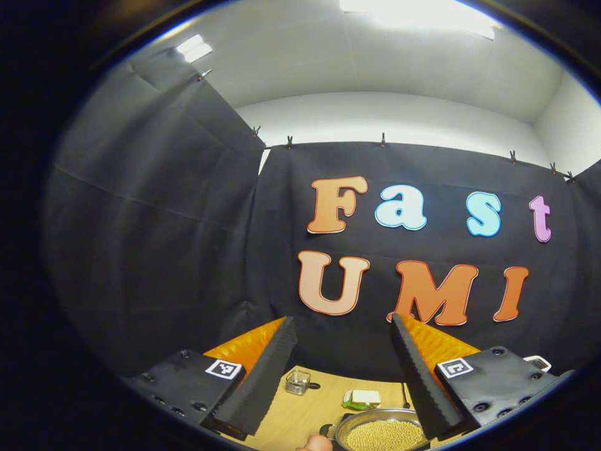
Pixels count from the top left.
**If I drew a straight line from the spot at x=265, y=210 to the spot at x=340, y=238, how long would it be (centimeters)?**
approximately 41.2 cm

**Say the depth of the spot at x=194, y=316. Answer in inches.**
approximately 23.6 in

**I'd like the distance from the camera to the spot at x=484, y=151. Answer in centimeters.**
approximately 71.9 cm

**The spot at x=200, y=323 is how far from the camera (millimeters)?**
approximately 612 mm

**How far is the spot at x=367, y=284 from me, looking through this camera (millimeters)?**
approximately 710 mm

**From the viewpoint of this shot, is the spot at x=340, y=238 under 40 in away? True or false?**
true

